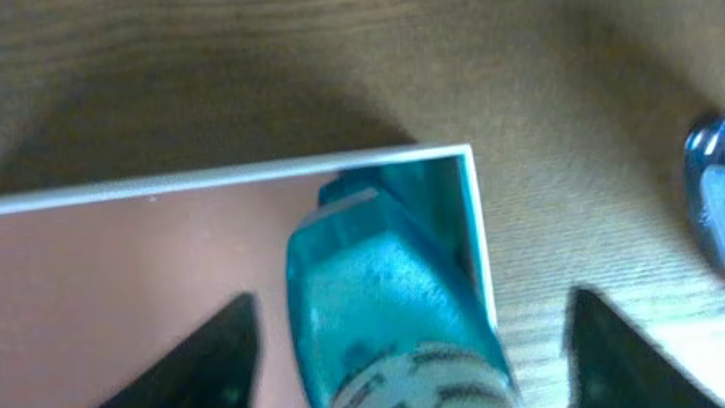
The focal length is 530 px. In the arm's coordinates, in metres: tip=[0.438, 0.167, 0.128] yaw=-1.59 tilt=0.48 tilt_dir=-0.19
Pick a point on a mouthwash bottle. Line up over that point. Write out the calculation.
Mouthwash bottle: at (395, 343)
Spot straight below the gripper: (392, 321)
Gap right in the picture ≈ 0.000 m
Gap up in the picture ≈ -0.003 m
Picture right, in the arm's axes = (cos(yaw), sin(yaw)) = (cos(-1.59), sin(-1.59)) = (-0.019, -1.000)
Picture up, in the arm's axes = (-sin(yaw), cos(yaw)) = (1.000, -0.019)
Move = gap right × picture right + gap up × picture up = 0.000 × (-0.019, -1.000) + (-0.003) × (1.000, -0.019) = (-0.003, 0.000) m
New position = tip + move = (0.438, 0.167) + (-0.003, 0.000) = (0.435, 0.167) m
Distance to move = √((-0.003)² + 0.000²) = 0.003 m
Already lined up (within 0.02 m)? 0.003 < 0.02, so yes
